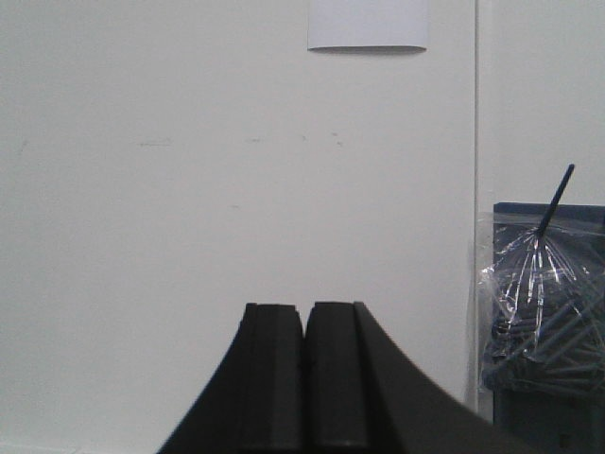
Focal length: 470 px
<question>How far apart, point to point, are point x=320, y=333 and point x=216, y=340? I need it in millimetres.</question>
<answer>~719 millimetres</answer>
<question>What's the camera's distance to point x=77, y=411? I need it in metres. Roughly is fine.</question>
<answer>~0.78 metres</answer>
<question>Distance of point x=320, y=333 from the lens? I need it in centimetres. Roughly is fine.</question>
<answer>~10 centimetres</answer>
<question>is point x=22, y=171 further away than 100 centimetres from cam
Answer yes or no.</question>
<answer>No</answer>
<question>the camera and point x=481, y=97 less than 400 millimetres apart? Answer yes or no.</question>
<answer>No</answer>
